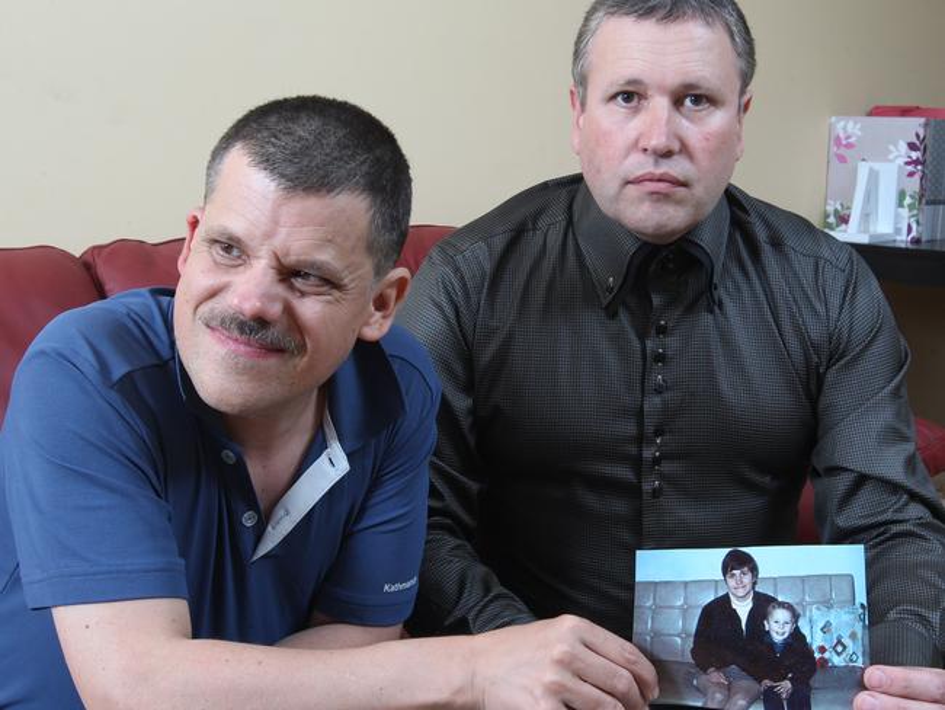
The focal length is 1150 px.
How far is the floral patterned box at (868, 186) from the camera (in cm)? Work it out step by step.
Opposite edges: (871, 116), (871, 242)
True span ≈ 34.4 cm
Span in the image = 242 - 116 = 126 px
Depth = focal length * true span / span in the image = 1150 * 34.4 / 126 = 314.0 cm
